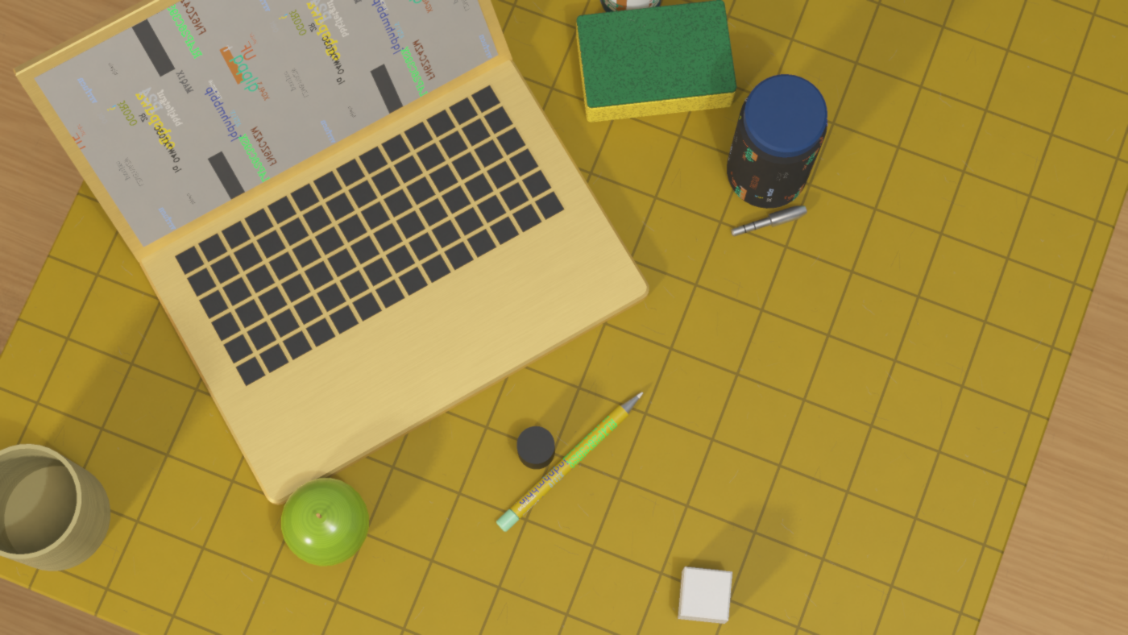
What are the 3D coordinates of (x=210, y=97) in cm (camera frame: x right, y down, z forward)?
(-24.5, -15.2, 130.1)

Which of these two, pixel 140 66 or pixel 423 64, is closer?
pixel 140 66

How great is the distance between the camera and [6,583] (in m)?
1.97

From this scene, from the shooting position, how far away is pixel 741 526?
133.1 cm

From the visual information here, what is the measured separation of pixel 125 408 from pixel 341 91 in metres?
0.28

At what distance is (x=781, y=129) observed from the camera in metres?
1.26

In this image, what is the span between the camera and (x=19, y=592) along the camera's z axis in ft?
6.46

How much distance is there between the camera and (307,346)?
134.9 cm

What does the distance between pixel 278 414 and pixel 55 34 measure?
93.8 centimetres

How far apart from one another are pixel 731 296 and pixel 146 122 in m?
0.43

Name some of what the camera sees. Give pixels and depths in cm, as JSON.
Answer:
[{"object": "block", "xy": [705, 595], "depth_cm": 128.7}, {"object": "plug", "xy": [772, 220], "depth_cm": 137.3}]

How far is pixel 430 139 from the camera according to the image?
1.39m

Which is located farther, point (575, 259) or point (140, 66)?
point (575, 259)

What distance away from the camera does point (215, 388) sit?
4.408ft

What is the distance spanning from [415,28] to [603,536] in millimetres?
385

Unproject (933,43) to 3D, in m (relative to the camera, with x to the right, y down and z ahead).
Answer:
(0.278, -0.206, 1.414)

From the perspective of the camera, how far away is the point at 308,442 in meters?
1.33
